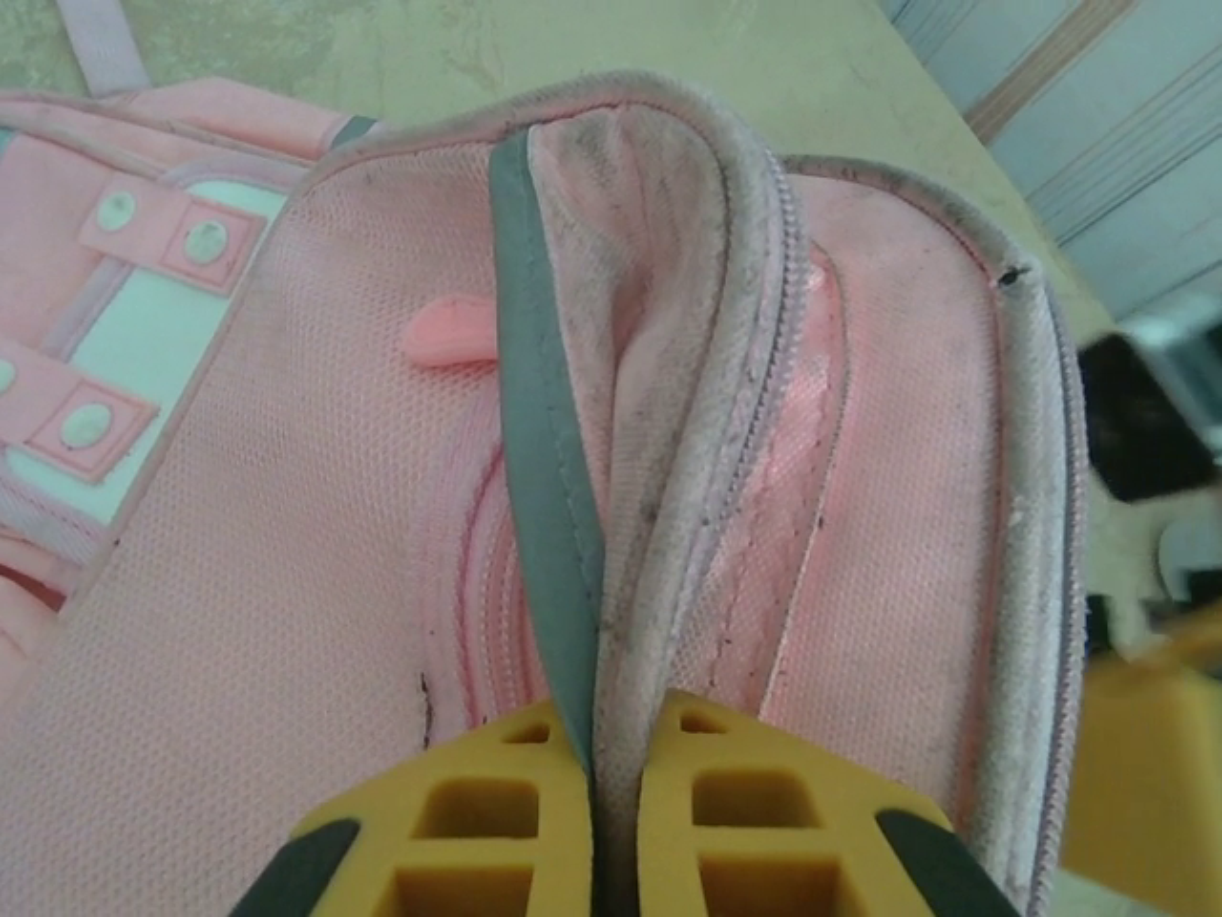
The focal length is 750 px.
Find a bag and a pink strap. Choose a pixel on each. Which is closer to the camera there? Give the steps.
Bag: pixel (833, 430), depth ≈ 11.4 cm
Pink strap: pixel (100, 33), depth ≈ 34.7 cm
Compare the depths: 11.4 < 34.7
Answer: bag
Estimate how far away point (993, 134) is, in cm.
60.2
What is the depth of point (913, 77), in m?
0.55
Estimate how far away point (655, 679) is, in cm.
7.5
